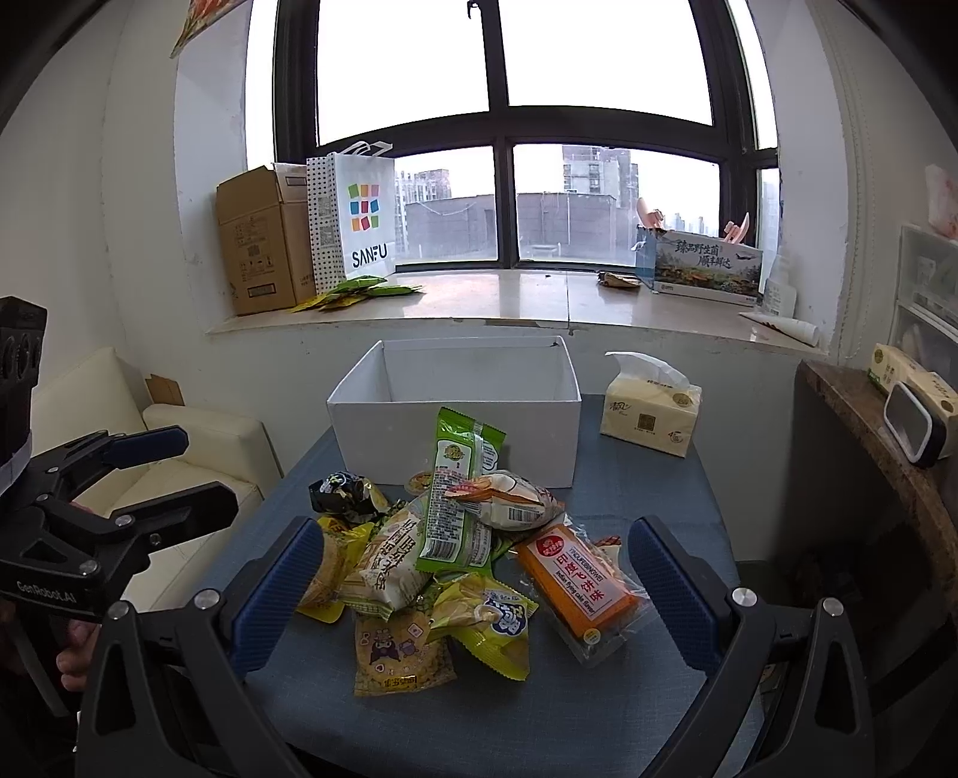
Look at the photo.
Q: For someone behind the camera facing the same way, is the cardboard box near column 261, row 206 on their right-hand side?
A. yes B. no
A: B.
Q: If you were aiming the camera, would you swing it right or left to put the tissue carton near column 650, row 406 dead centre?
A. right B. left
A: A.
